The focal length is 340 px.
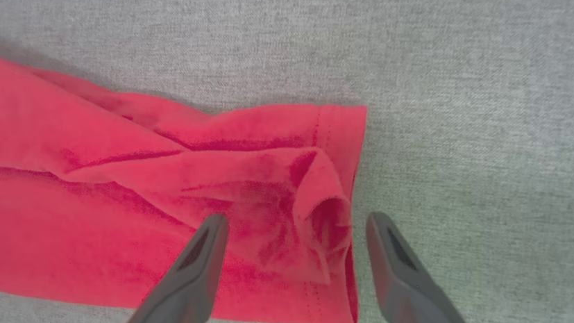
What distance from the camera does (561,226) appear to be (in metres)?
0.126

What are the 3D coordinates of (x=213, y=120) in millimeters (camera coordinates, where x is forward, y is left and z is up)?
(141, 30, 17)

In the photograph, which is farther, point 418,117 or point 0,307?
point 0,307

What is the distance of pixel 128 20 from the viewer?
17.8 centimetres

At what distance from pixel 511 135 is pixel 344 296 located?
9.1cm

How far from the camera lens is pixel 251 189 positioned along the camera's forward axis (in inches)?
5.22

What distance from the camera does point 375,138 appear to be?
142 mm

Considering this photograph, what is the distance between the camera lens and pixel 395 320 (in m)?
0.082

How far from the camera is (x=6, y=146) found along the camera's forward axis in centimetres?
16.4

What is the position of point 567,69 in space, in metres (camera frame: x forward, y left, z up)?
(0.128, -0.108, 0.035)

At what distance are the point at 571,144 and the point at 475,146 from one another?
0.034 meters

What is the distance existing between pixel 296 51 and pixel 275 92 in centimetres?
2.0

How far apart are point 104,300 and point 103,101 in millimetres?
97

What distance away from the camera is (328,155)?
0.417ft

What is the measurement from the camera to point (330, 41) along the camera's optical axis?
150 millimetres

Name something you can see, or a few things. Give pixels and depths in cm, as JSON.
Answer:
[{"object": "garment", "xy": [52, 205], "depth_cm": 16.8}]
